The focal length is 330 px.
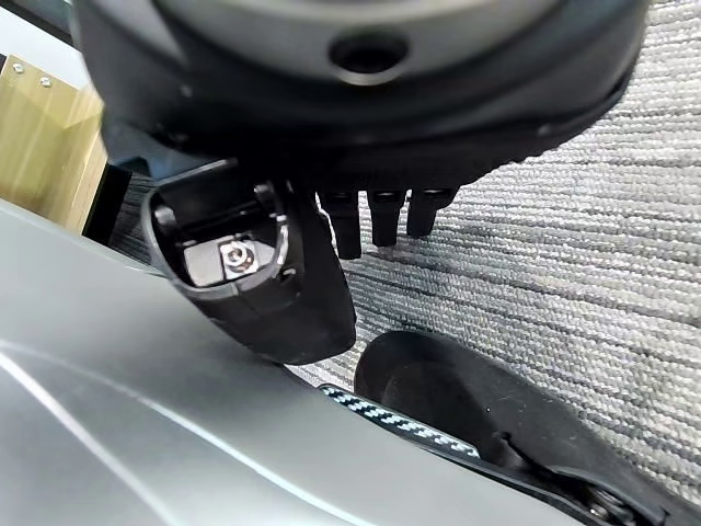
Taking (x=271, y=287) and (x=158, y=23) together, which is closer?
(x=158, y=23)

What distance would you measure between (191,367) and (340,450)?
0.136ft

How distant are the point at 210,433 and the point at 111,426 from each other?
18 millimetres

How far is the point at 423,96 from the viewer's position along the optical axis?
51 millimetres

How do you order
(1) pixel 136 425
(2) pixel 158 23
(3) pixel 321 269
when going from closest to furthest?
(2) pixel 158 23 → (1) pixel 136 425 → (3) pixel 321 269

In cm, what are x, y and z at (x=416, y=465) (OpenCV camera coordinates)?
(1.8, 5.1, 8.7)

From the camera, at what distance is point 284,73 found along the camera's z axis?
0.05 metres

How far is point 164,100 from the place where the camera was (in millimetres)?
53

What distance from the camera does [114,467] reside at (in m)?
0.06

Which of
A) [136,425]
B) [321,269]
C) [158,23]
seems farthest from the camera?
[321,269]

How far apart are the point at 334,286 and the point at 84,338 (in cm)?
6.0

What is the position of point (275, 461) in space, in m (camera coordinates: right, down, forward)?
(-0.016, 0.041, 0.071)

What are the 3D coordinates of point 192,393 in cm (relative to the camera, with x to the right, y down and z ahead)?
(-3.6, 2.8, 7.6)

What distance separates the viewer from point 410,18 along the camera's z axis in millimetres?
42

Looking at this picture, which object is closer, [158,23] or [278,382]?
[158,23]

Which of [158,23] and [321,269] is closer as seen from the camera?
[158,23]

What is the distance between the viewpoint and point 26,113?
0.42 metres

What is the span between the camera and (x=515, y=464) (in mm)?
101

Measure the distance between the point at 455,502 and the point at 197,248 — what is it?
0.09m

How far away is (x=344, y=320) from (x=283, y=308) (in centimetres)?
2.8

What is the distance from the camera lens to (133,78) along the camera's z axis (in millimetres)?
51

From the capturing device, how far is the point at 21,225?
9.5cm

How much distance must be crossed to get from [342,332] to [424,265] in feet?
0.35
